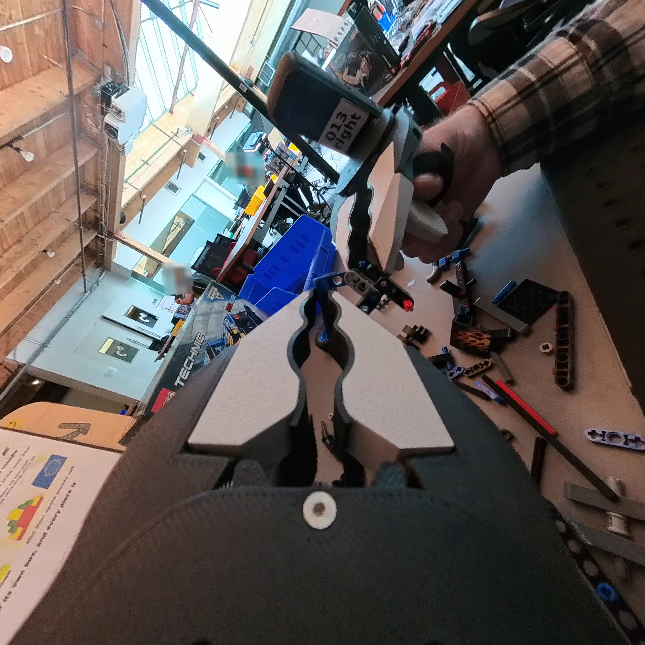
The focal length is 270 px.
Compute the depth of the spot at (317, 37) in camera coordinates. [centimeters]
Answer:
490.9 cm
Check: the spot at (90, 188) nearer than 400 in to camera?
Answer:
yes
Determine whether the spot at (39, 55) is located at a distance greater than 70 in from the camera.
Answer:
yes
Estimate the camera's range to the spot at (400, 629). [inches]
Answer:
1.5 in
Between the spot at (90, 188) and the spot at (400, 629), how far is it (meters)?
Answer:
6.991 m
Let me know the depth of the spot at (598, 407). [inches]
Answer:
6.1 in
